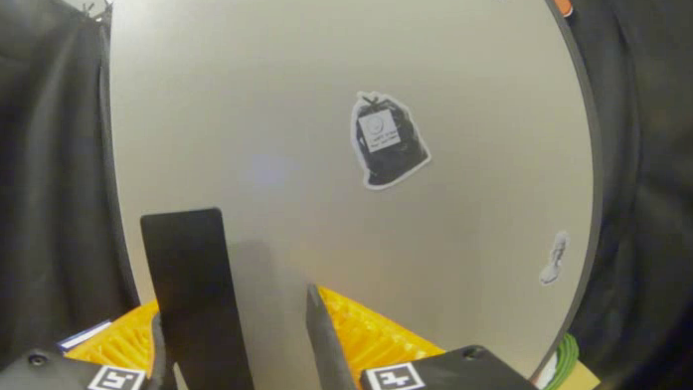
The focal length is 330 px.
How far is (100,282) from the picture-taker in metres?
0.64

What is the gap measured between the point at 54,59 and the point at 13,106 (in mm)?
241

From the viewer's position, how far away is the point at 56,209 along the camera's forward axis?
1.778 ft

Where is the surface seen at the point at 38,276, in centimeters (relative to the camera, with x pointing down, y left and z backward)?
(24.1, 64.1, -45.3)

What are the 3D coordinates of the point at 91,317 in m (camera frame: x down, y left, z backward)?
(0.387, 0.594, -0.577)

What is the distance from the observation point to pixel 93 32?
706 mm

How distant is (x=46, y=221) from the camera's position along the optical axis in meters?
0.51

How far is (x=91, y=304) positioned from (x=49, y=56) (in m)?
0.79

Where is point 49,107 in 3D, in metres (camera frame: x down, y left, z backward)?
(-0.236, 0.730, -0.533)

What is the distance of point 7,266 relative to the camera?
37.4 centimetres

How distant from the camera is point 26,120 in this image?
45.9cm

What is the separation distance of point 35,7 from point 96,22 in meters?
0.33

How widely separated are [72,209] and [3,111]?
0.33 meters

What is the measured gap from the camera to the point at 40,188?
49.9cm

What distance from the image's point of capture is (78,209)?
613 mm

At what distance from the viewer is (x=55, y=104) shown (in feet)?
1.82
